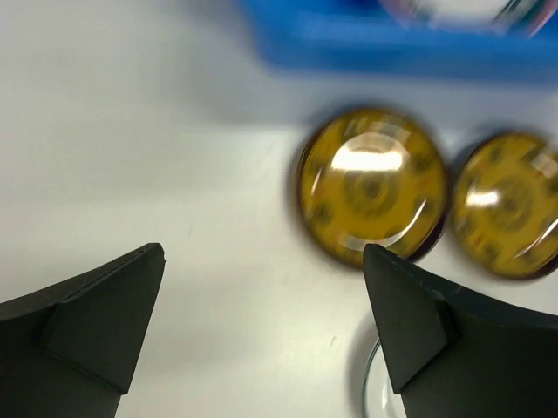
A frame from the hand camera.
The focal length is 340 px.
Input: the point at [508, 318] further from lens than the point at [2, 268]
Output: no
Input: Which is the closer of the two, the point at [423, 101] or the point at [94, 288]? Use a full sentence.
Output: For the point at [423, 101] versus the point at [94, 288], closer to the camera is the point at [94, 288].
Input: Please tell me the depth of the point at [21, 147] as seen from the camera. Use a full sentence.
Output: The depth of the point at [21, 147] is 26.0 centimetres.
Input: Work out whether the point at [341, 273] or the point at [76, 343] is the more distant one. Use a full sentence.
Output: Seen from the camera, of the point at [341, 273] and the point at [76, 343] the further one is the point at [341, 273].
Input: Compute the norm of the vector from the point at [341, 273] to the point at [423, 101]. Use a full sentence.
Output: The distance from the point at [341, 273] to the point at [423, 101] is 18.1 centimetres.
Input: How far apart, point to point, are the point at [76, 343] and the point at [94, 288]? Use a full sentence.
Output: distance from the point at [76, 343] to the point at [94, 288] is roughly 1.5 centimetres
